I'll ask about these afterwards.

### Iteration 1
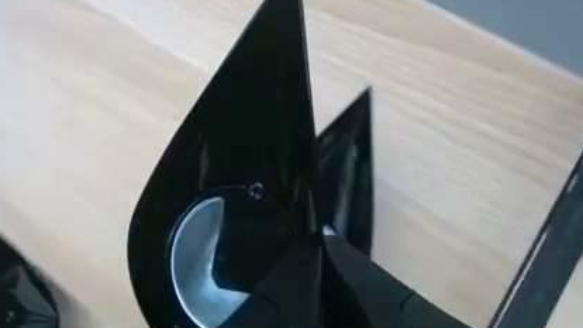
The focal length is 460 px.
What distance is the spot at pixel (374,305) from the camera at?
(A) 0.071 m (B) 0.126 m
A
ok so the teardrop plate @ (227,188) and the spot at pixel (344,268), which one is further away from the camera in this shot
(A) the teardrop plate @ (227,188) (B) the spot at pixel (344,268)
A
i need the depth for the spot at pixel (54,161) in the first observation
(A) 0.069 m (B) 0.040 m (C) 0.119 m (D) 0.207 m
D

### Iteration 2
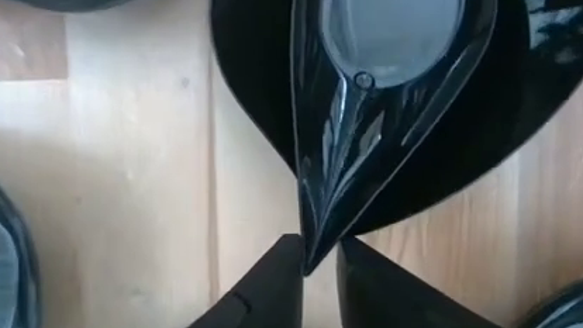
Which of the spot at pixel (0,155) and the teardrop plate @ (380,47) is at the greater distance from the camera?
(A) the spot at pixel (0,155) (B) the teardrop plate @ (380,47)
A
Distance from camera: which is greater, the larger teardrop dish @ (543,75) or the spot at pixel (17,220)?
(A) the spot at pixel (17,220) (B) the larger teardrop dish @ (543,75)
A
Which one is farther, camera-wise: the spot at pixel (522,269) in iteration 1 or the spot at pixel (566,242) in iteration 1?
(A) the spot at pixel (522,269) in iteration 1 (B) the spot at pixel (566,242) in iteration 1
A
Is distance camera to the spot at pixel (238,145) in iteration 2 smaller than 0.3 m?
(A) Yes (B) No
A
